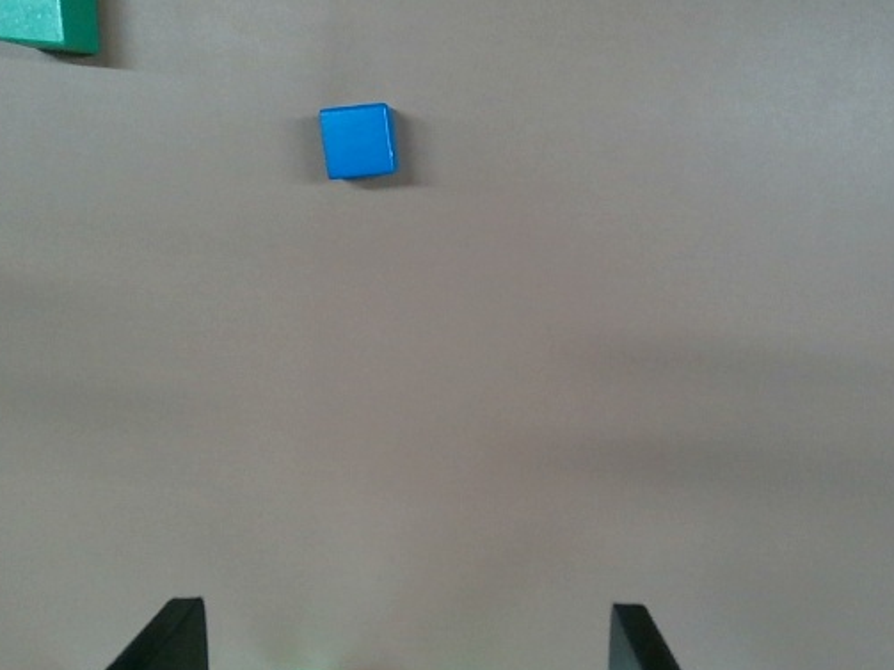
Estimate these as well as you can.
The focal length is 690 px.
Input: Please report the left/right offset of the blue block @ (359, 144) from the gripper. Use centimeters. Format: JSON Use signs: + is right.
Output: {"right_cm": -5.9}
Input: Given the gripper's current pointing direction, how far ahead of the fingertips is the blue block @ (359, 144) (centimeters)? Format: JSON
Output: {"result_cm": 35.9}
